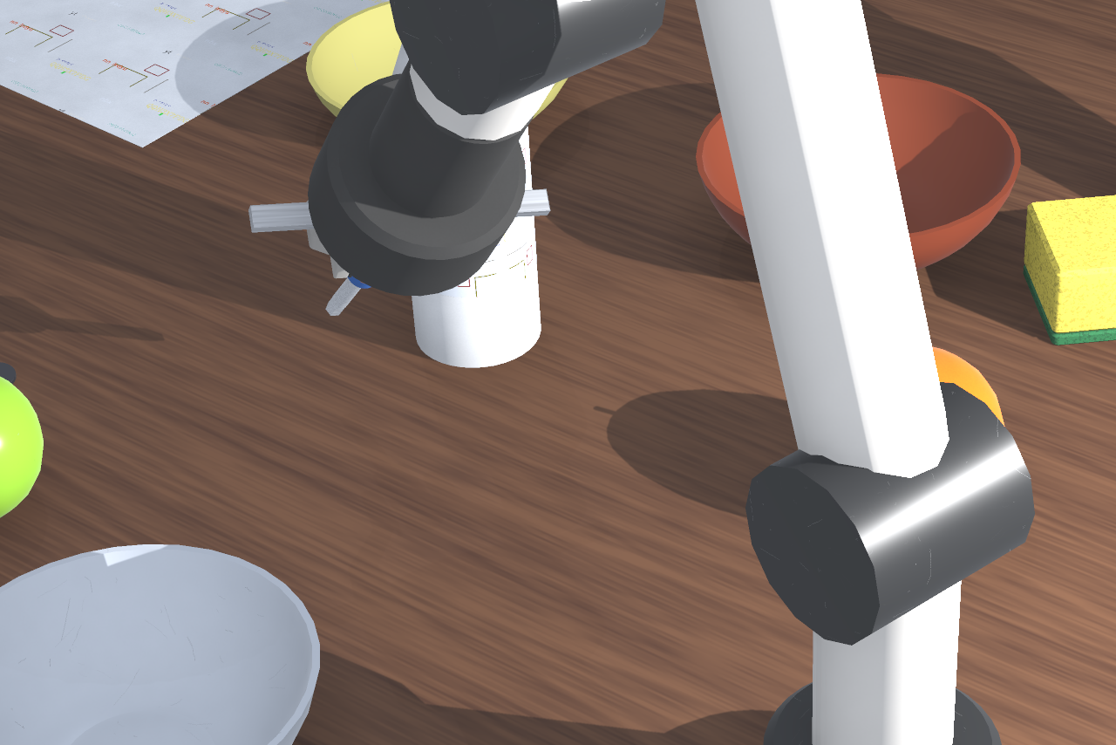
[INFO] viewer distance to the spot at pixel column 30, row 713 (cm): 104.4
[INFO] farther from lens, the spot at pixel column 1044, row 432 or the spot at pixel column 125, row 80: spot at pixel column 125, row 80
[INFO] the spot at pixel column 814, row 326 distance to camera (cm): 86.2
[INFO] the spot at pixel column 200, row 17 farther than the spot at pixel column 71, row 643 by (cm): 47.4
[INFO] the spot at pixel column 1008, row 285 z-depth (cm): 127.1
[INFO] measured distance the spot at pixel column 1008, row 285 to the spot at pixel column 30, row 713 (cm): 51.3
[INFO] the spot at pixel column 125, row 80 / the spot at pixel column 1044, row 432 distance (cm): 58.0
